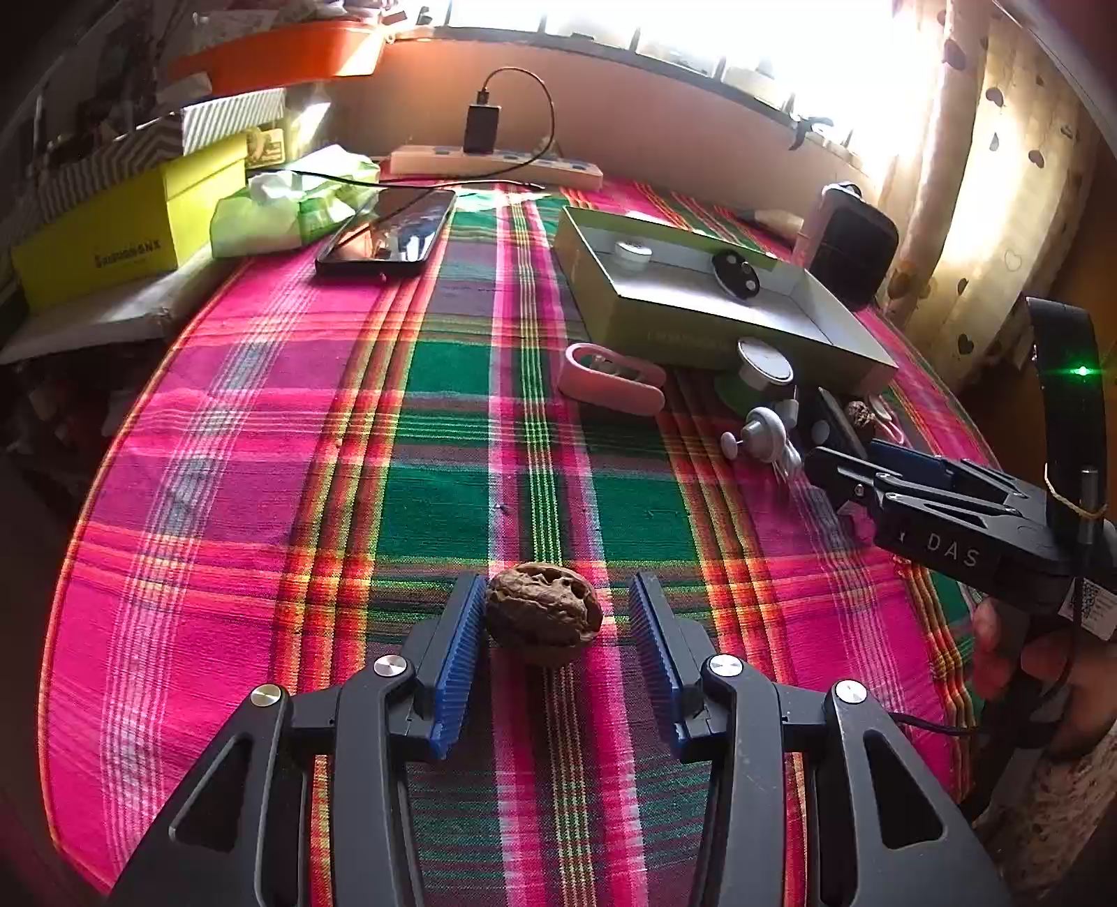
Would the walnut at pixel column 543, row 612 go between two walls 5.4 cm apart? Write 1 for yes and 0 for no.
1
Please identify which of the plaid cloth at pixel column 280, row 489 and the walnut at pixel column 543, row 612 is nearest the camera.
The walnut.
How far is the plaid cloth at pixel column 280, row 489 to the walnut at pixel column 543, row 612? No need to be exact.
Roughly 11 cm.
